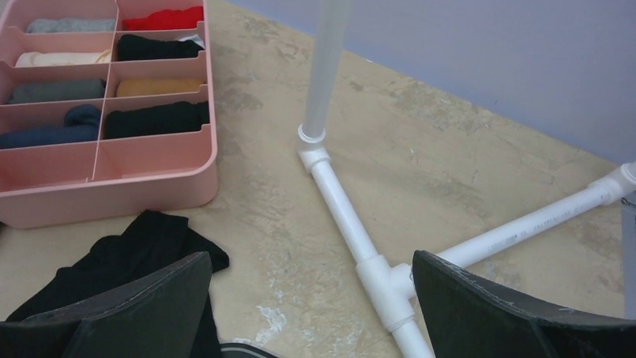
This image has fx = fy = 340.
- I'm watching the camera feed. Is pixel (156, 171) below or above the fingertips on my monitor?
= above
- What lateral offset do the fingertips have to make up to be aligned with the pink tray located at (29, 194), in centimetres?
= 24.6 left
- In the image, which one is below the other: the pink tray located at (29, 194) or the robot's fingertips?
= the robot's fingertips
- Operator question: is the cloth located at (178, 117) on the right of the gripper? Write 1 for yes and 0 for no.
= 0
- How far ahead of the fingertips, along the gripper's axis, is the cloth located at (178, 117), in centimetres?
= 23.5
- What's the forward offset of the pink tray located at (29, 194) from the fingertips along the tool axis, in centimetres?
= 12.5
